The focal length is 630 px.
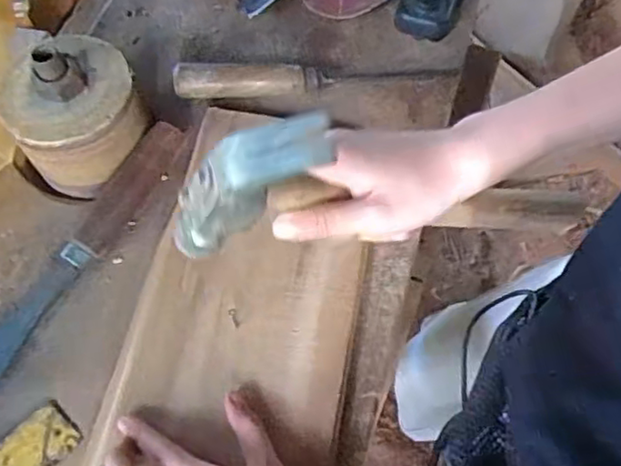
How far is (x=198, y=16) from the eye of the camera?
1.959ft

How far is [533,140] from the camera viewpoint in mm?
343

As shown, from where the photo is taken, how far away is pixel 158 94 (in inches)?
21.78

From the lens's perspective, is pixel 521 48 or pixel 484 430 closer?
pixel 484 430

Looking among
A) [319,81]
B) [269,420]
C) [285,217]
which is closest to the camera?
[285,217]

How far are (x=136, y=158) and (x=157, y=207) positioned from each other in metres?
0.041

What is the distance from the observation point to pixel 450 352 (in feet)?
2.078

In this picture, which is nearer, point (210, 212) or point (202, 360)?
point (210, 212)

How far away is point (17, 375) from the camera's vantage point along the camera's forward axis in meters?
0.446

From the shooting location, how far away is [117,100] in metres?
0.466

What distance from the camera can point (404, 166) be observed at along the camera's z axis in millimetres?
341

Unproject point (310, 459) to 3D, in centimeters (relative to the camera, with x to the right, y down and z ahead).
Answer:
(0.0, 14.8, 41.6)

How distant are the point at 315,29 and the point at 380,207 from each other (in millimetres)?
302

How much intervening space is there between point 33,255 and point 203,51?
0.236 meters

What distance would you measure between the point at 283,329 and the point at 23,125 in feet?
0.777

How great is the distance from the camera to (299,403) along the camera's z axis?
430 millimetres

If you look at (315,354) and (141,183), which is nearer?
(315,354)

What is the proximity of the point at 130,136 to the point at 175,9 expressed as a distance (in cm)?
18.0

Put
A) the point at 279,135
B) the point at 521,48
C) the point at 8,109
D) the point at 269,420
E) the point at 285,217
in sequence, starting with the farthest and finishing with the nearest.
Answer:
the point at 521,48 → the point at 8,109 → the point at 269,420 → the point at 285,217 → the point at 279,135

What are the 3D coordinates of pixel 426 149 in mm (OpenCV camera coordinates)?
(64, -46, 347)

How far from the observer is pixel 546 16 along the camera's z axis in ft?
4.598

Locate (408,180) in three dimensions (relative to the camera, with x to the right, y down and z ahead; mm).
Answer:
(53, -28, 339)
